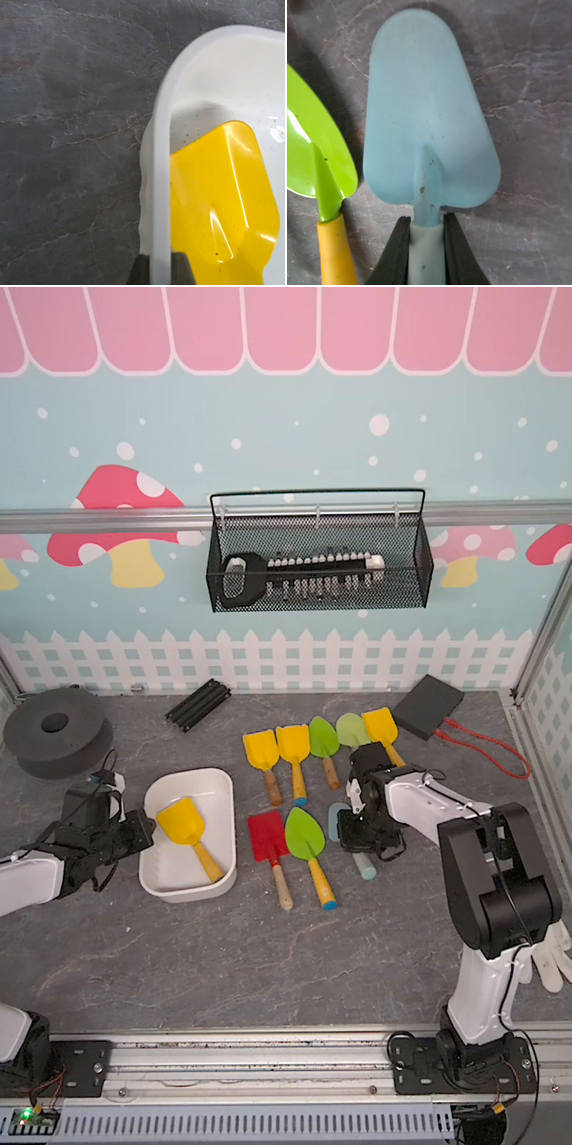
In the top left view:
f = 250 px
How far does point [63, 27] lie from the point of view of this shot, in m? Roughly is fine. Digits only. 0.15
Does point [50, 94] sit beyond the 0.07 metres mark from the camera? yes
Distance to point [248, 99] exceeds distance to point [40, 202] by how much, in m? Roughly is fine. Digits only. 0.04
From where this photo was taken, how far away is point [99, 200], in m? Roughly is fine. Digits only. 0.14
How far is point [208, 225] from where the picture was taken, in m? Roughly is fine. Digits only. 0.14
Checking: how far is point [22, 62] from my camera right now, in m? Roughly is fine. Digits only. 0.14
